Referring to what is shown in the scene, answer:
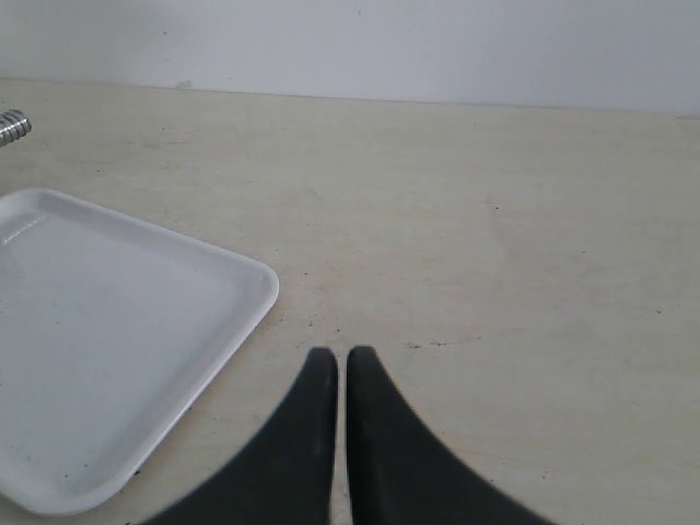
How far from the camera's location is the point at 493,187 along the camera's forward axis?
522mm

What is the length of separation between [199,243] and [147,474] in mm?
190

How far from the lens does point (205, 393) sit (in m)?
0.32

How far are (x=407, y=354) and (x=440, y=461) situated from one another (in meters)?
0.28

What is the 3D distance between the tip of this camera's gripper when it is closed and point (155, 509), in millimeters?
195

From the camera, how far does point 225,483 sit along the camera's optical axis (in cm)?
6.8

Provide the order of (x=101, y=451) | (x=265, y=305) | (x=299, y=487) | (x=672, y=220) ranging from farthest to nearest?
(x=672, y=220) → (x=265, y=305) → (x=101, y=451) → (x=299, y=487)

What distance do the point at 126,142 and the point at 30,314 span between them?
0.832ft

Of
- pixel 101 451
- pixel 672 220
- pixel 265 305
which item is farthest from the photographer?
pixel 672 220

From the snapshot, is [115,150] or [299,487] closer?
[299,487]

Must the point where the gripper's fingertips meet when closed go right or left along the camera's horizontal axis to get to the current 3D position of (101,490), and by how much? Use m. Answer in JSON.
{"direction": "left", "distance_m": 0.120}

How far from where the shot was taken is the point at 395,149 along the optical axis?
58.0cm

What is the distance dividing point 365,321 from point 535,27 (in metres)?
0.44

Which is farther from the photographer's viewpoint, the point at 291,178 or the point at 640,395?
the point at 291,178

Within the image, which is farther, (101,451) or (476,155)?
(476,155)

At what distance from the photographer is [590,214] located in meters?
0.49

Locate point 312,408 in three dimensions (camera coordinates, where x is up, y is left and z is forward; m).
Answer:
(-0.028, 0.006, 0.088)

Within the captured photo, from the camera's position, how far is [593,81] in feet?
2.16

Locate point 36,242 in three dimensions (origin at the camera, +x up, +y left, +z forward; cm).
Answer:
(-0.2, 24.3, 42.4)

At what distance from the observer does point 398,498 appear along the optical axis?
0.06 metres

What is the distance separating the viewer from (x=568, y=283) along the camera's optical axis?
40.9cm

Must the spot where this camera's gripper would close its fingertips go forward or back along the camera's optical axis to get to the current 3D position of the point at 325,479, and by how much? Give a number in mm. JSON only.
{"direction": "back", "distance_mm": 49}

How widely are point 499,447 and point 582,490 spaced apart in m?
0.04

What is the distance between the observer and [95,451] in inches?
11.19

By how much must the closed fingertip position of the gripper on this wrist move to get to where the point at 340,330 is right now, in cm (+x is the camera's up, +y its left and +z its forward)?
(-2.9, 0.5, 24.0)

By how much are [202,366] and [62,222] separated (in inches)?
8.19

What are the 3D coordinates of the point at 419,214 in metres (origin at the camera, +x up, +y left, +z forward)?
(0.022, -0.063, 0.478)
